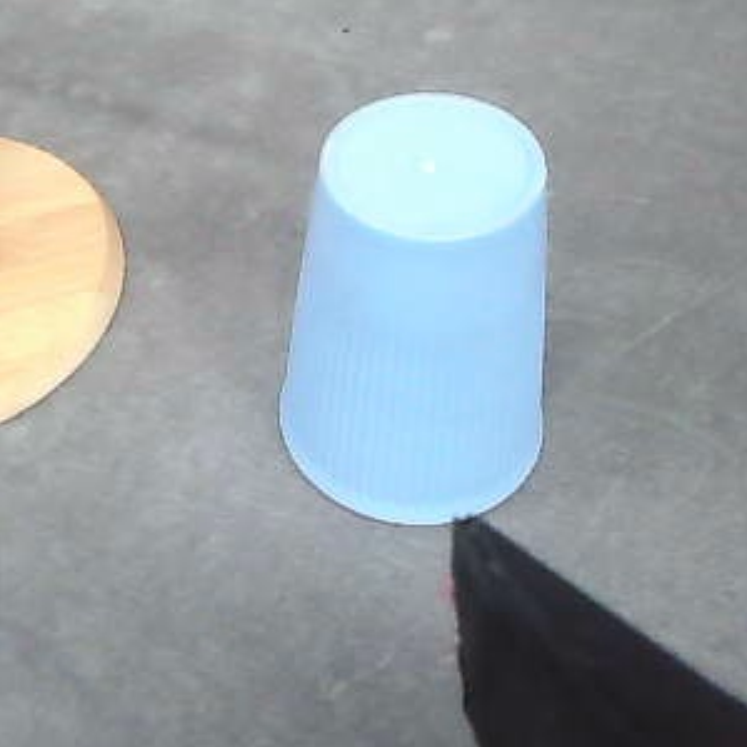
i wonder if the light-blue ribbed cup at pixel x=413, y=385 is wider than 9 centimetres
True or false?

False

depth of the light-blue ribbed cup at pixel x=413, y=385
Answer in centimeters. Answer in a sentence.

It's about 30 centimetres away.

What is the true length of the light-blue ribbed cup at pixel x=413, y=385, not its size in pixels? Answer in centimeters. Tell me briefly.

Around 13 centimetres long.

